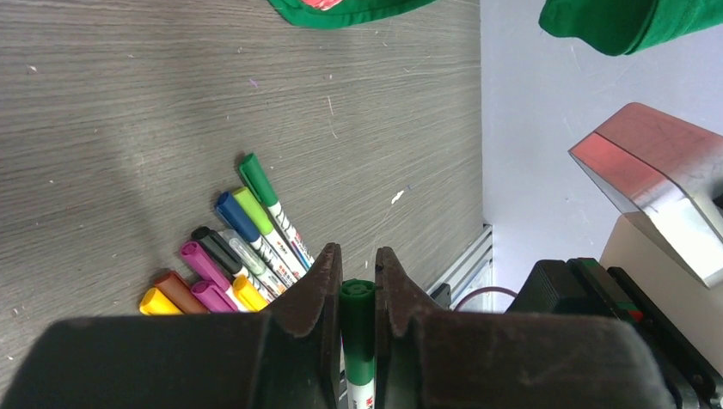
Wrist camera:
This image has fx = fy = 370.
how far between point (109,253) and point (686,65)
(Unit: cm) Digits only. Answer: 65.0
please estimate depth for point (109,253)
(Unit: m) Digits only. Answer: 0.204
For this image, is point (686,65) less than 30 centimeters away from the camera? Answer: no
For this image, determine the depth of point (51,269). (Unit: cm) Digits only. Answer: 18.3
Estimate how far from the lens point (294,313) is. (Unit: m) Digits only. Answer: 0.078
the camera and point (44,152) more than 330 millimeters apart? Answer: no
